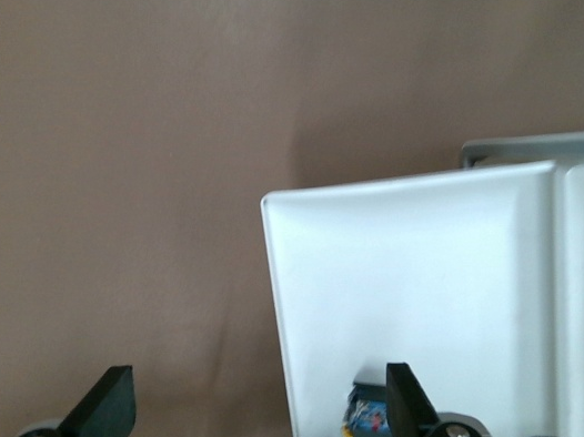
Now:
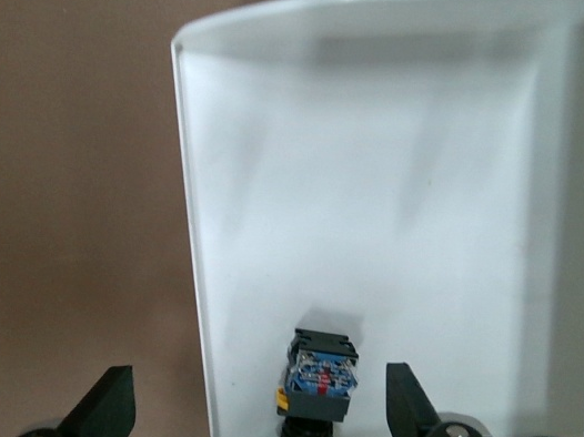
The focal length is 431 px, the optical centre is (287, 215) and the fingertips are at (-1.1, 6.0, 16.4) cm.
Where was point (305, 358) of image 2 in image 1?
[363, 405]
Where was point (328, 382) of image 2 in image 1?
[379, 421]
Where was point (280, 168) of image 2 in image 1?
[337, 273]
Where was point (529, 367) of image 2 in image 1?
[527, 398]
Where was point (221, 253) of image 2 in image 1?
[299, 332]
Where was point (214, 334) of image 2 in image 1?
[296, 388]
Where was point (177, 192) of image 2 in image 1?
[263, 289]
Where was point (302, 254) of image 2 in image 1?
[355, 330]
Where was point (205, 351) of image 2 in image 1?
[290, 398]
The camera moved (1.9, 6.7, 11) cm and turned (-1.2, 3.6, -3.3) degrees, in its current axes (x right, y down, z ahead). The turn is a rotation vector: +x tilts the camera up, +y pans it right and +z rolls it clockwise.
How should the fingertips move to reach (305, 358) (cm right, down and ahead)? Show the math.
Same point in image 1: (363, 405)
Lens distortion: small
Corrected for the turn = (363, 405) rotated by (1.2, -3.6, 3.3) degrees = (324, 396)
Shift in y = 396 - 358 = 38 px
Pixels from centre = 396 - 215 = 181 px
Depth = (focal length * move down - pixels from centre * move ahead) / shift = (431 * 6.7 - 181 * 11) / 38 = (2887.7 - 1991) / 38 = 896.7 / 38 = 23.6 cm
Right of the camera = (x - centre x) * depth / focal length = (305 - 287) * 23.6 / 431 = 1.0 cm
Down from the camera = (y - centre y) * depth / focal length = (358 - 215) * 23.6 / 431 = 7.8 cm
From the fingertips = (right, down, depth) - fingertips = (1.0, 7.8, 23.6) - (-1.1, 6.0, 16.4) = (2.1, 1.8, 7.2) cm
Would closing now pinch that exact spot? no
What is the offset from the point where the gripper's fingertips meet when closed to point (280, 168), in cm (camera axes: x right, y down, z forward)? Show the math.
Same point in image 1: (337, 273)
Lens distortion: small
Corrected for the turn = (337, 273) rotated by (1.2, -3.6, 3.3) degrees = (307, 266)
Shift in y = 266 - 168 = 98 px
Pixels from centre = 266 - 215 = 51 px
Depth = (focal length * move down - pixels from centre * move ahead) / shift = (431 * 6.7 - 51 * 11) / 98 = (2887.7 - 561) / 98 = 2326.7 / 98 = 23.7 cm
Right of the camera = (x - centre x) * depth / focal length = (280 - 287) * 23.7 / 431 = -0.4 cm
Down from the camera = (y - centre y) * depth / focal length = (168 - 215) * 23.7 / 431 = -2.6 cm
From the fingertips = (right, down, depth) - fingertips = (-0.4, -2.6, 23.7) - (-1.1, 6.0, 16.4) = (0.7, -8.6, 7.3) cm
Would closing now pinch that exact spot? no
